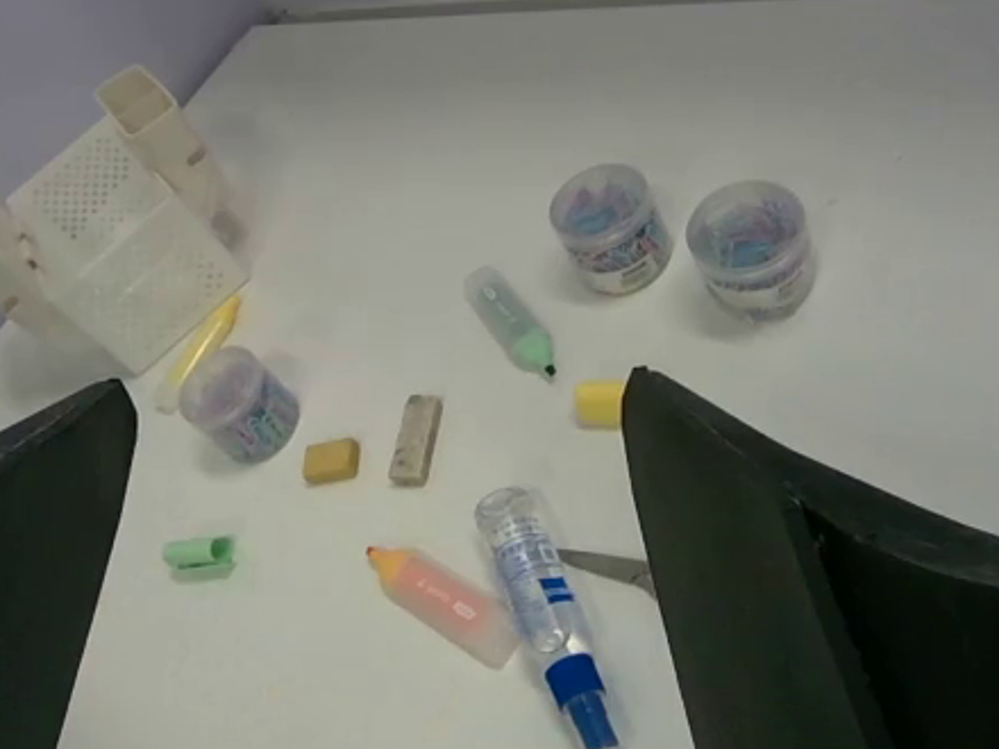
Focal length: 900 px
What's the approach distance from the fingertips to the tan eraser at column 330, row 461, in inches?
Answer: 7.2 in
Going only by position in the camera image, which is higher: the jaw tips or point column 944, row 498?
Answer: the jaw tips
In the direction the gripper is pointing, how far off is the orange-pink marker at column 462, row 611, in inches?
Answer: 3.0 in
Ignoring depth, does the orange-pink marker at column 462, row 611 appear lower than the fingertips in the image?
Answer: yes
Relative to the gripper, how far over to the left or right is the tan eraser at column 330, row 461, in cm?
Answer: left 4.1 cm
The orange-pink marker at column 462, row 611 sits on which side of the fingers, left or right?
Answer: right
